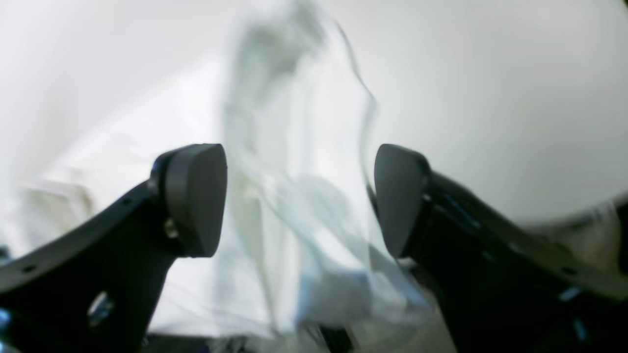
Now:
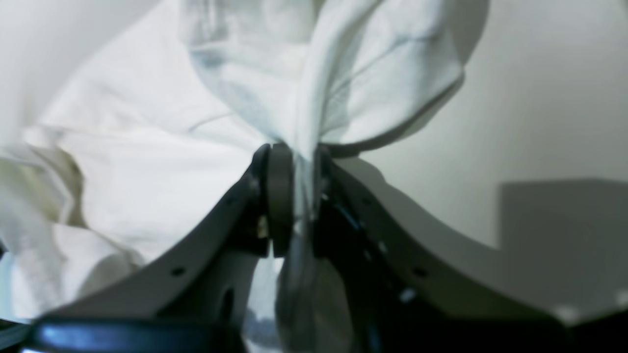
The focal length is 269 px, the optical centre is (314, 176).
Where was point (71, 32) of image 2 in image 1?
[109, 101]
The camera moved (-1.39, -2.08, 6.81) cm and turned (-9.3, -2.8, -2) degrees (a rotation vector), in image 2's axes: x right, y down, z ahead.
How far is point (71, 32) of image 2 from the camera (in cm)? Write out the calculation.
In image 1: (109, 101)
Lens distortion: small
Without the rotation = (109, 101) rotated by (9.3, 2.8, 2) degrees = (121, 48)
Shift in x = 121 − 71 = 50 px
Pixels from centre = 121 − 314 = -193 px
Depth = (focal length × move right − pixels from centre × move ahead) ÷ shift = (269 × (-1.39) − (-193) × 6.81) ÷ 50 = (-373.91 − (-1314.33)) ÷ 50 = 940.42 ÷ 50 = 18.8 cm
